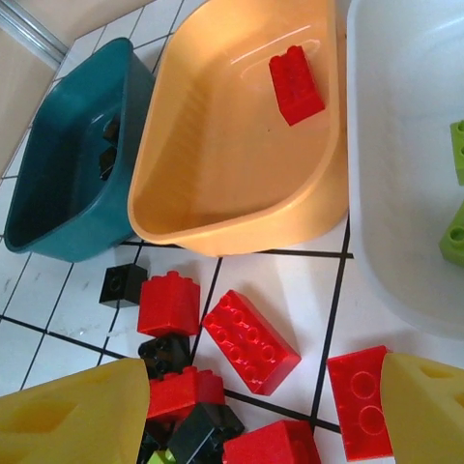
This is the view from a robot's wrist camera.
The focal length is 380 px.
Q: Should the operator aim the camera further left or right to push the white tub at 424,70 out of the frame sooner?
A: left
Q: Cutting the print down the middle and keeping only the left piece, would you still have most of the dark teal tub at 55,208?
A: yes
